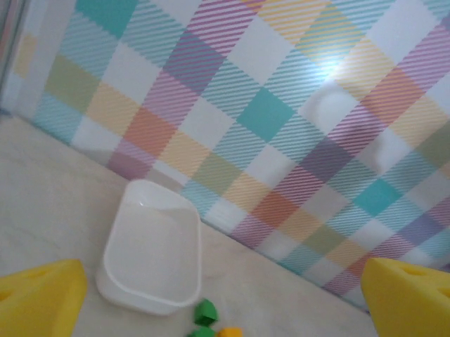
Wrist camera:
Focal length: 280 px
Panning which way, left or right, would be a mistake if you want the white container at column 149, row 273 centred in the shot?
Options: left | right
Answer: right
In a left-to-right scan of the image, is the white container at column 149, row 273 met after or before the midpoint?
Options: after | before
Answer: before
